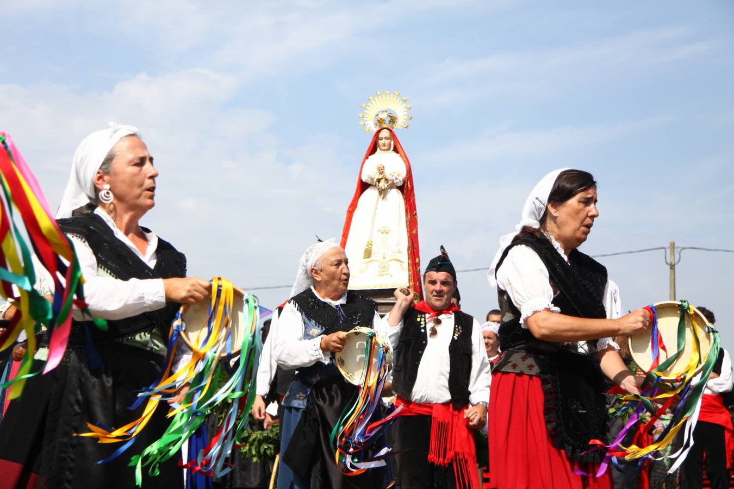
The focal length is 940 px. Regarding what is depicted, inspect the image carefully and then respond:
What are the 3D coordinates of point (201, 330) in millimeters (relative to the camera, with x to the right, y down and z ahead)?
(-645, 335, 3658)

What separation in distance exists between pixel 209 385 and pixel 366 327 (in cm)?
198

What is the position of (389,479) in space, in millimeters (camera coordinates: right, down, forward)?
(137, 1430, 5691)

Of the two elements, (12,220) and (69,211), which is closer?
(12,220)

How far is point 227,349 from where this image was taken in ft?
12.1

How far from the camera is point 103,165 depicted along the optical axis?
12.1ft

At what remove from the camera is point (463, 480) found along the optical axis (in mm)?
6570

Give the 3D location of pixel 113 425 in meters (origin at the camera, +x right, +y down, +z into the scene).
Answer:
(-0.92, 0.66, 3.39)

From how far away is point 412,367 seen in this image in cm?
693

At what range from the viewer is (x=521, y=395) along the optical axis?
4.24 metres

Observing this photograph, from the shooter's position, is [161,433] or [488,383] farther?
[488,383]

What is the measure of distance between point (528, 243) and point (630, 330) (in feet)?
1.98

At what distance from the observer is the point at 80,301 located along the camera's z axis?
291 cm

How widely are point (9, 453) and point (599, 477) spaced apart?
248cm

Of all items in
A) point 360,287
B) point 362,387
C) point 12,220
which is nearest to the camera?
point 12,220

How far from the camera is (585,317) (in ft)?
13.9

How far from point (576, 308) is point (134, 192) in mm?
2000

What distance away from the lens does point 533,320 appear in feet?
13.2

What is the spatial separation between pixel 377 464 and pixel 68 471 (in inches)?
87.3

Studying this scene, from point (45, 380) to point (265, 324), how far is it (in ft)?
16.6

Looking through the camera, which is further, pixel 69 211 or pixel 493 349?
pixel 493 349

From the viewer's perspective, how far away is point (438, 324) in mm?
7137

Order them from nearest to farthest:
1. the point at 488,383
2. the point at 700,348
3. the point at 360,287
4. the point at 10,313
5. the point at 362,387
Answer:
the point at 10,313 → the point at 700,348 → the point at 362,387 → the point at 488,383 → the point at 360,287
